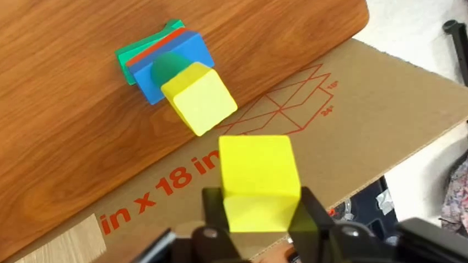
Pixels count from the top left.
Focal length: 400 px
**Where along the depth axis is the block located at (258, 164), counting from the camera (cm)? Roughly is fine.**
17 cm

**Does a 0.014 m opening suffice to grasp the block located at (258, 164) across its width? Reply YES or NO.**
NO

